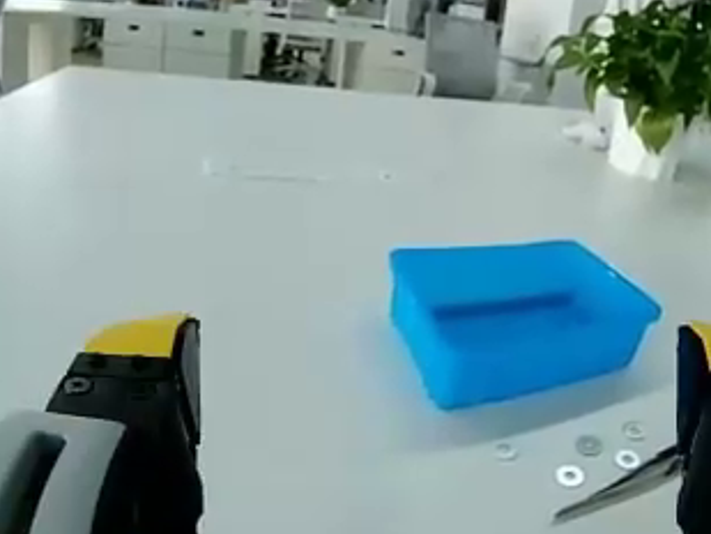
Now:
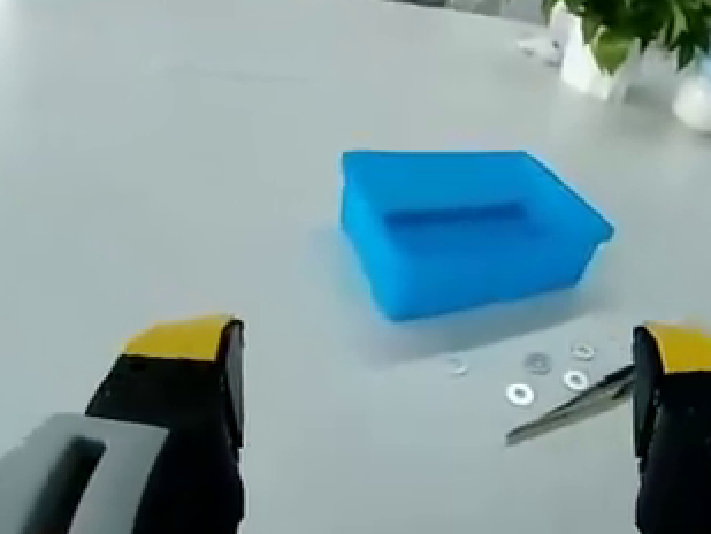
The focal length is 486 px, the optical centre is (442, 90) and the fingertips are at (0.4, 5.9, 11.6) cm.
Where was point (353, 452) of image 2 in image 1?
[400, 531]
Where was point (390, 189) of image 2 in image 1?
[439, 285]
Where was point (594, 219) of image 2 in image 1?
[643, 301]
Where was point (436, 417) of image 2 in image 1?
[484, 499]
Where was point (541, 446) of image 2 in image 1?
[591, 523]
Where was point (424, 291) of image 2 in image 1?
[474, 380]
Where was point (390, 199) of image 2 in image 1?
[439, 293]
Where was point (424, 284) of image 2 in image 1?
[474, 373]
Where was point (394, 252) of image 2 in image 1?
[444, 344]
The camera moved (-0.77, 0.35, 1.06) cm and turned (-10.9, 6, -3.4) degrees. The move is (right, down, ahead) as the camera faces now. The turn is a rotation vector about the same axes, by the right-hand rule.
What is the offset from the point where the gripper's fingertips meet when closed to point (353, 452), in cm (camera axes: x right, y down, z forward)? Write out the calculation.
Same point in image 1: (400, 531)
Lens distortion: too large to triangulate
Estimated depth ~ 17.7 cm
Right of the camera ~ -4.1 cm
Down from the camera ~ 16.8 cm
Offset = (right, down, depth) - fingertips = (-4.1, 16.8, 17.7) - (0.4, 5.9, 11.6) = (-4.5, 10.9, 6.1) cm
Between the fingers? no
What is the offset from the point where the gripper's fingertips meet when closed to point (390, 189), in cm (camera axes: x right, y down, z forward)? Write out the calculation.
Same point in image 1: (439, 285)
Lens distortion: too large to triangulate
Estimated depth ~ 36.1 cm
Right of the camera ~ -4.0 cm
Down from the camera ~ 7.5 cm
Offset = (right, down, depth) - fingertips = (-4.0, 7.5, 36.1) - (0.4, 5.9, 11.6) = (-4.4, 1.6, 24.5) cm
Between the fingers? no
